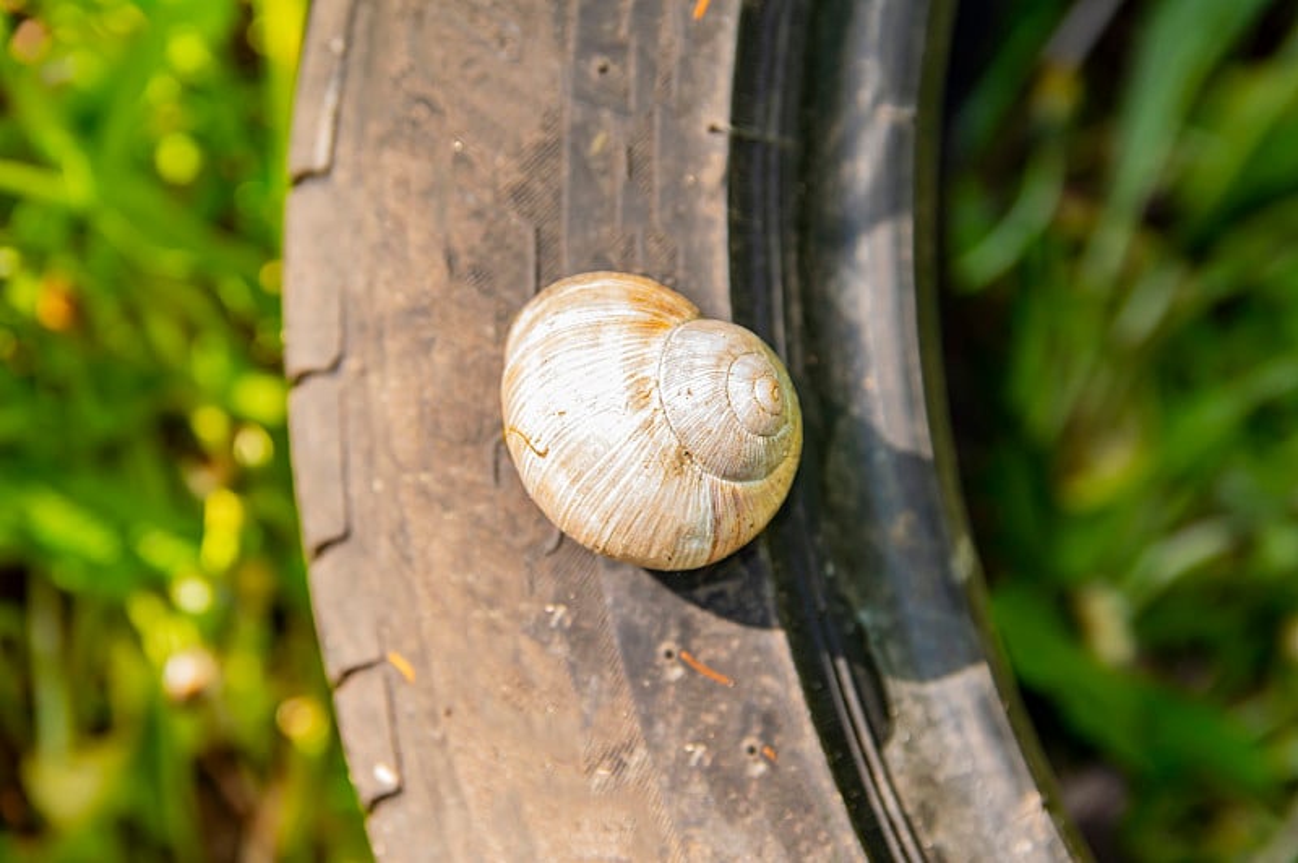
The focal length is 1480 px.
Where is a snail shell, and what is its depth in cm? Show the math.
Pixel: (648, 422)
Edges: (518, 318), (768, 519)
Size in the image = √((768 − 518)² + (519 − 318)²) = 321 px
Physical size ≈ 4.0 cm
Depth = focal length × physical size / size in the image = 1480 × 4.0 / 321 = 18.4 cm
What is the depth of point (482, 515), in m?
0.187
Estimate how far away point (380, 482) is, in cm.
18.9
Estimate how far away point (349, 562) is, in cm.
19.0
